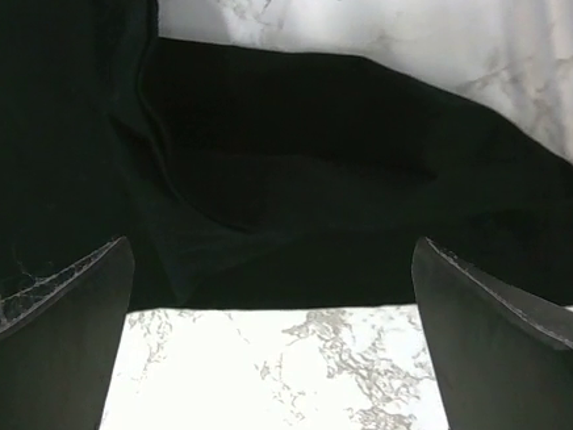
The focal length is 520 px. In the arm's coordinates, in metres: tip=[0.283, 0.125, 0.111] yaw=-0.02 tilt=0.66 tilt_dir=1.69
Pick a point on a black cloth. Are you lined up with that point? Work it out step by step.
Black cloth: at (36, 129)
Going straight down, the gripper lands at: (294, 186)
Error right in the picture ~ -0.126 m
Error up in the picture ~ 0.026 m
Picture right, in the arm's axes = (cos(yaw), sin(yaw)) = (cos(-0.02), sin(-0.02)) = (1.000, -0.020)
Picture up, in the arm's axes = (-sin(yaw), cos(yaw)) = (0.020, 1.000)
Move = error right * picture right + error up * picture up = -0.126 * (1.000, -0.020) + 0.026 * (0.020, 1.000) = (-0.125, 0.029) m
Goal = tip + move = (0.283, 0.125) + (-0.125, 0.029) = (0.158, 0.154) m
Length of the move = sqrt((-0.125)**2 + 0.029**2) = 0.128 m
Lined up (within 0.02 m)? 0.128 >= 0.02, so no
